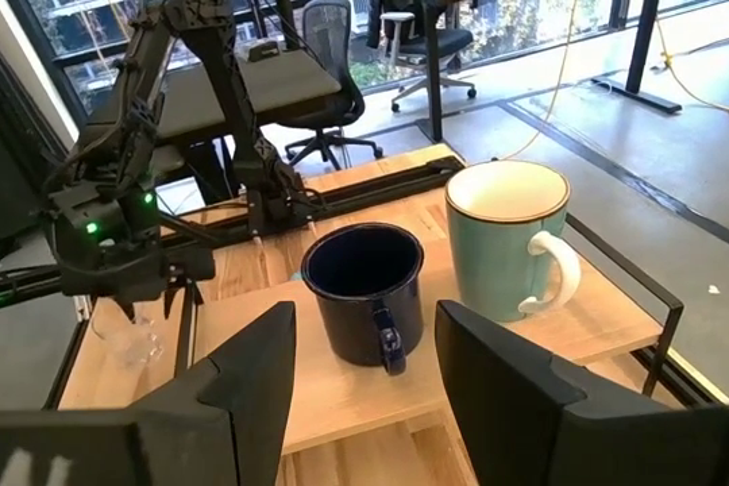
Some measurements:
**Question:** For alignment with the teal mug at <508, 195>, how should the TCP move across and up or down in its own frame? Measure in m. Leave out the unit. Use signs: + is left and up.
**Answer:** -0.133, -0.030

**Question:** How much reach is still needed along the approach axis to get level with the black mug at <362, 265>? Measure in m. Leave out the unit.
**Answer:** 0.286

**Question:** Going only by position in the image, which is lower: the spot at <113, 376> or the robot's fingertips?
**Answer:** The spot at <113, 376>

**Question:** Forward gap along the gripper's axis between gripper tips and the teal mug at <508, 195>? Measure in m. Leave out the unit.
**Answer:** 0.244

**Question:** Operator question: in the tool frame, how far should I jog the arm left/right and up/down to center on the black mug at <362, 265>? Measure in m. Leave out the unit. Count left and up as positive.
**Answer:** -0.021, -0.109

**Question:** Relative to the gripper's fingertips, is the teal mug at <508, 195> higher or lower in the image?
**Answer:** Higher

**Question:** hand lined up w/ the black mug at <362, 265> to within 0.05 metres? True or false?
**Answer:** False

